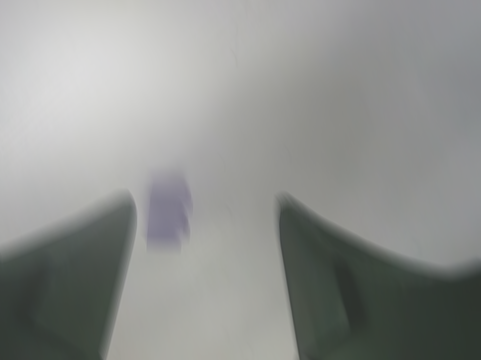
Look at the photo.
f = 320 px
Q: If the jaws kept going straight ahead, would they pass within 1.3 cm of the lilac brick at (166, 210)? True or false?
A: False
